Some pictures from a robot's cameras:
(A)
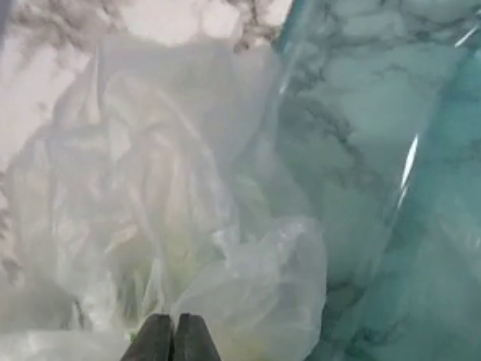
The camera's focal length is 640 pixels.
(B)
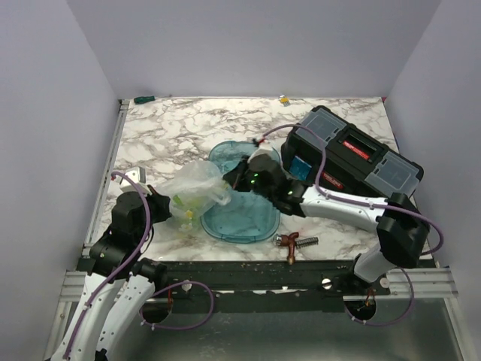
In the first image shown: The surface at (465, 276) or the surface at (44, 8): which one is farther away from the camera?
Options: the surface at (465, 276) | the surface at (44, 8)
the surface at (44, 8)
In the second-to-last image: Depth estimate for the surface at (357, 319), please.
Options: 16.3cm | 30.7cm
30.7cm
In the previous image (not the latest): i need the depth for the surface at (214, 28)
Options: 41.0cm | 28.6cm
41.0cm
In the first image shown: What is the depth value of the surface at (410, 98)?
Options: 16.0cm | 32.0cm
32.0cm
